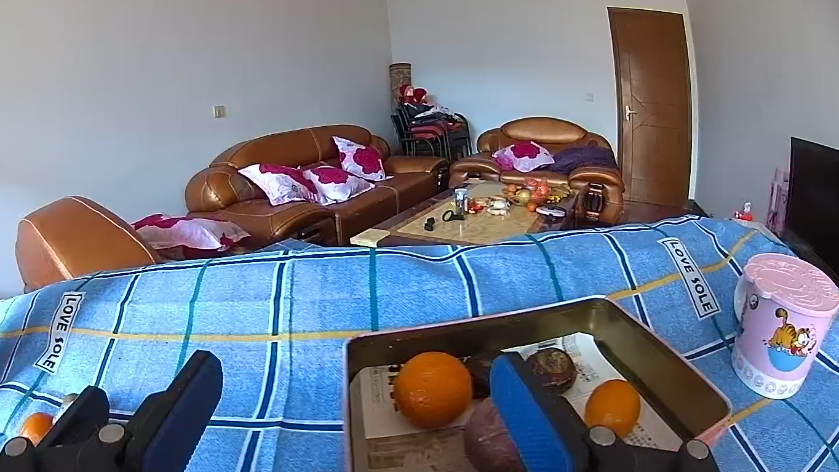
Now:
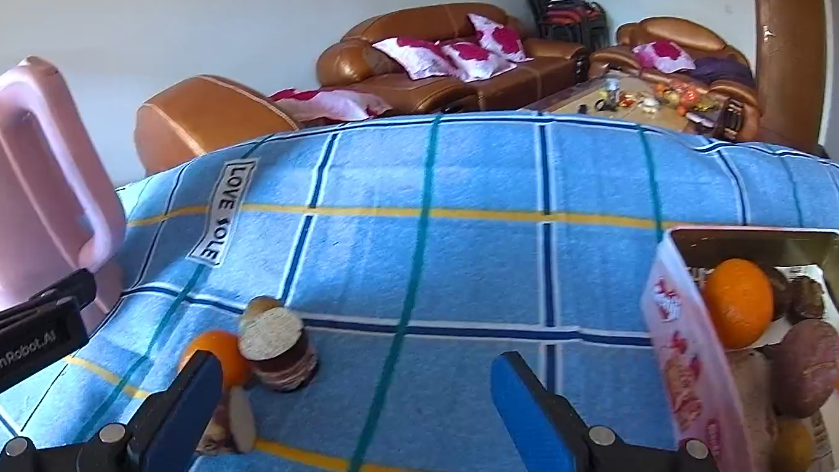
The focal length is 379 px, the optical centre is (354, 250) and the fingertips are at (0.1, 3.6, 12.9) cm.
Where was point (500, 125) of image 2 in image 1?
[250, 266]
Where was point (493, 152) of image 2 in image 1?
[239, 288]
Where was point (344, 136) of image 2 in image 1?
[142, 277]
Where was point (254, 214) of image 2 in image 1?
[78, 336]
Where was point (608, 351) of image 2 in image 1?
[305, 435]
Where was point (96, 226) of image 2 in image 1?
out of view
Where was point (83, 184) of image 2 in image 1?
out of view
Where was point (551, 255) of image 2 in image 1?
[275, 366]
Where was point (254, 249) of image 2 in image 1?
[76, 362]
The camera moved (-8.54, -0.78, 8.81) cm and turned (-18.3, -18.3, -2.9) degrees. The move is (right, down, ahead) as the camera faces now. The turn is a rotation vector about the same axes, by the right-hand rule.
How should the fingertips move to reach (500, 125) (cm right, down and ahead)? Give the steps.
Match in image 1: (250, 266)
Lens distortion: too large to triangulate
Depth: about 24.0 cm
Right of the camera: about 10.2 cm
Down from the camera: about -8.7 cm
Offset = (right, down, depth) - fingertips = (10.2, -8.7, 24.0) - (0.1, 3.6, 12.9) = (10.1, -12.3, 11.1) cm
Between the fingers? no
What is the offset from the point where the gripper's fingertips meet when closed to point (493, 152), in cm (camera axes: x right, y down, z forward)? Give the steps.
Match in image 1: (239, 288)
Lens distortion: too large to triangulate
Depth: about 23.3 cm
Right of the camera: about 9.2 cm
Down from the camera: about -6.5 cm
Offset = (right, down, depth) - fingertips = (9.2, -6.5, 23.3) - (0.1, 3.6, 12.9) = (9.1, -10.1, 10.4) cm
Between the fingers? no
